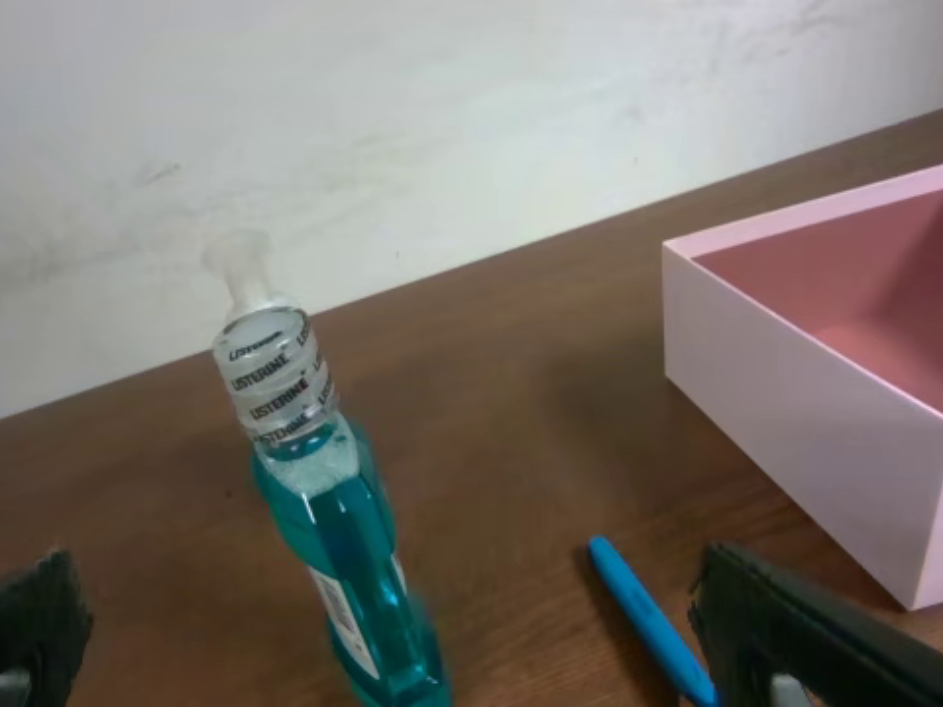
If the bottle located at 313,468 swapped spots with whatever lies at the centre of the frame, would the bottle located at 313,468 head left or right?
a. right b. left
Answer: a
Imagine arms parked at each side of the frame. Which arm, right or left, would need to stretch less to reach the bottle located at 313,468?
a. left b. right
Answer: a
